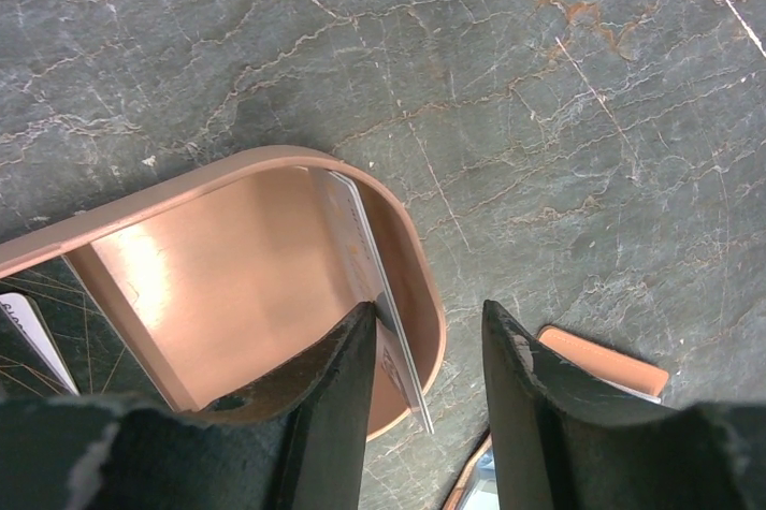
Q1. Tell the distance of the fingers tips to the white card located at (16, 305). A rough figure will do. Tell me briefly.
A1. Roughly 118 mm.

